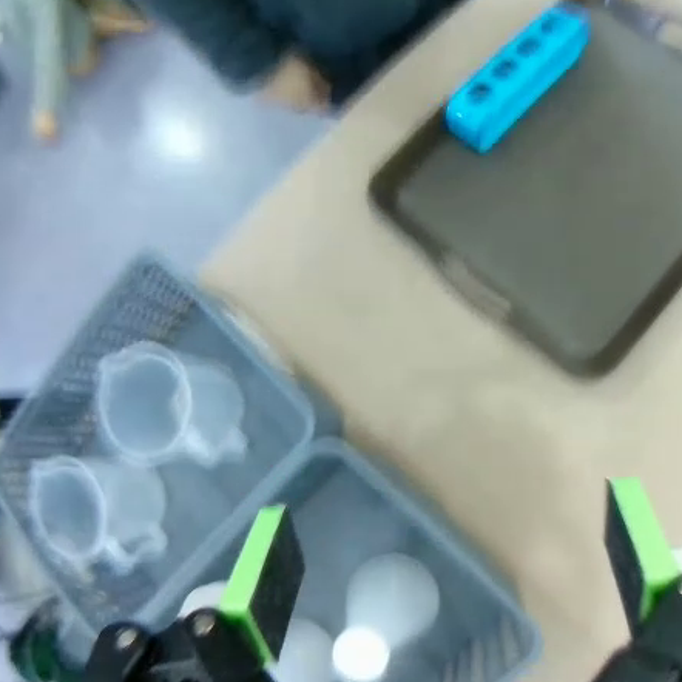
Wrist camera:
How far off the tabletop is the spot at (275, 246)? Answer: About 0mm
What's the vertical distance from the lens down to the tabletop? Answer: About 509mm
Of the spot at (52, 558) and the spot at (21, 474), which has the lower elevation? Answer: The spot at (21, 474)
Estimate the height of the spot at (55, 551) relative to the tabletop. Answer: About 121mm
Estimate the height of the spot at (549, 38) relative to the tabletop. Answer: About 61mm
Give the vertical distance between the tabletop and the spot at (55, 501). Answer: About 103mm
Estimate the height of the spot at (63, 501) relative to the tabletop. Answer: About 94mm
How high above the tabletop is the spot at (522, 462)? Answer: About 0mm
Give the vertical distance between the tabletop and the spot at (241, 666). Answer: About 422mm
